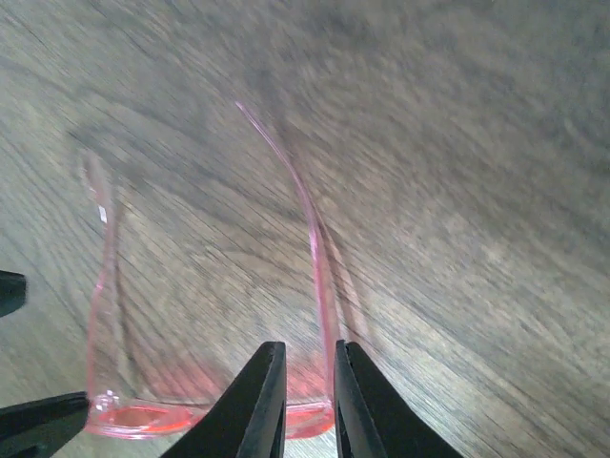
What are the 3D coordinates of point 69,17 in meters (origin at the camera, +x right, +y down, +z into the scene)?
(-0.156, -0.140, 0.245)

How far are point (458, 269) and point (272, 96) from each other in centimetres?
12.2

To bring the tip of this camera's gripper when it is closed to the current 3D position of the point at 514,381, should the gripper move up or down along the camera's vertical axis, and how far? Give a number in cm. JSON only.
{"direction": "down", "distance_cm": 2.7}

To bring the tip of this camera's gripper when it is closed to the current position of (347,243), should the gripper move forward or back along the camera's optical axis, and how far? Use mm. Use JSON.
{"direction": "forward", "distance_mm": 80}

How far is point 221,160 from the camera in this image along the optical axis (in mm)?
201

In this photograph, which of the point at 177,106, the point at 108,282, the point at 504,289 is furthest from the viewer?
the point at 108,282

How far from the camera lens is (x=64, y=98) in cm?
24.9

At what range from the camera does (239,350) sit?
19.9 centimetres

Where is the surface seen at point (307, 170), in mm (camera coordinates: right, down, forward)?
(2, -29, 182)

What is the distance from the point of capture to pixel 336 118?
0.176 metres

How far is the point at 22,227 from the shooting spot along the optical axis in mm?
269

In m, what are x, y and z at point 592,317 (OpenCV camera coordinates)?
(0.109, 0.033, 0.139)

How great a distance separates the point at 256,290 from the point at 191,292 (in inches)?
1.70

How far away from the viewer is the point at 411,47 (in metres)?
0.162

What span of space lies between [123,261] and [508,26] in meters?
0.235

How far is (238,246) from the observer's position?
0.198 metres

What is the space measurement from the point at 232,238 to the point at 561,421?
0.543ft

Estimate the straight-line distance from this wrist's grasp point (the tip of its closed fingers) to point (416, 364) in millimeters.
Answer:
88

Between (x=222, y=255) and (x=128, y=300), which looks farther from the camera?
(x=128, y=300)

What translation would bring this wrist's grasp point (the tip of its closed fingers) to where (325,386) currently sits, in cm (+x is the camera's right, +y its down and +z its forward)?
(0.9, 4.3, 8.6)

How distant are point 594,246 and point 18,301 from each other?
236 millimetres

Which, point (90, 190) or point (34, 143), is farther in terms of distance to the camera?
point (34, 143)

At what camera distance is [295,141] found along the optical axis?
18.4 centimetres

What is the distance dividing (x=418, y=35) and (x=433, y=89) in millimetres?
25

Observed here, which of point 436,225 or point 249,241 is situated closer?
point 436,225

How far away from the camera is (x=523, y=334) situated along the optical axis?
14.8 centimetres

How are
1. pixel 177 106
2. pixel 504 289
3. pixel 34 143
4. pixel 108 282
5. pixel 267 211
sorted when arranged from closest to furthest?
pixel 504 289 < pixel 267 211 < pixel 177 106 < pixel 108 282 < pixel 34 143
